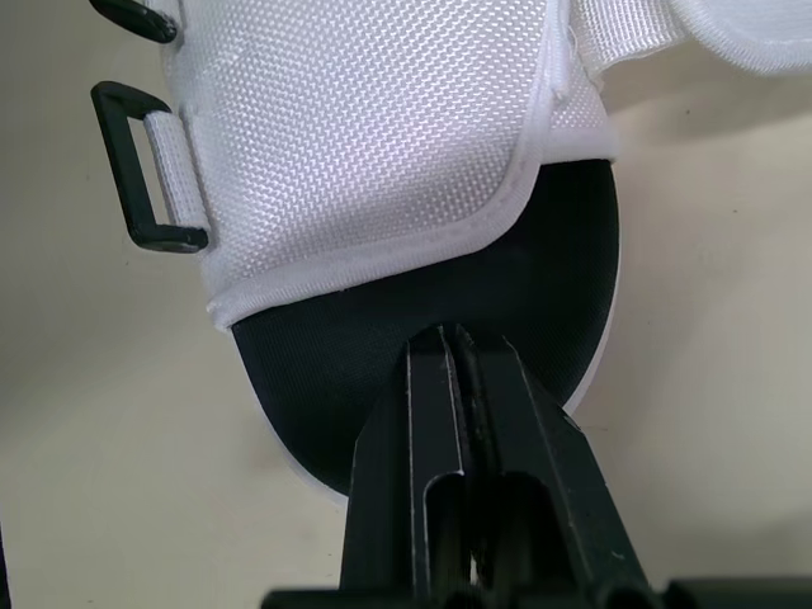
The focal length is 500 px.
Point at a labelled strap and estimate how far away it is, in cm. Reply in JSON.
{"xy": [165, 127], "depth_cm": 10.0}
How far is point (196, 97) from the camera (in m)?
0.105
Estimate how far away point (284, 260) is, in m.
0.096
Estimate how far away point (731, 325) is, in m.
0.110
